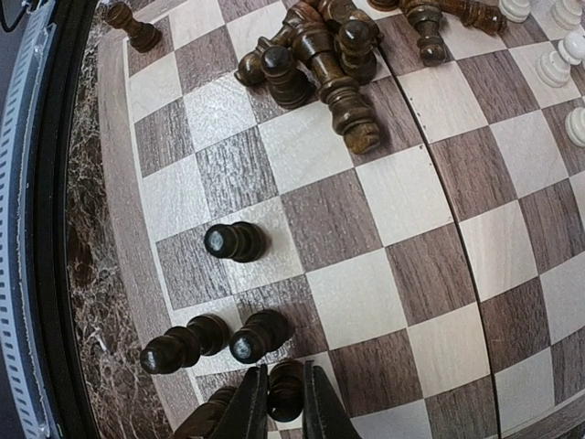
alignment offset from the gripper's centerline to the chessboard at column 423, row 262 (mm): right 49, up 29
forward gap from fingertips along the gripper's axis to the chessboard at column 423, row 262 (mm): 24
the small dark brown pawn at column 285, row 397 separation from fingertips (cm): 1.3
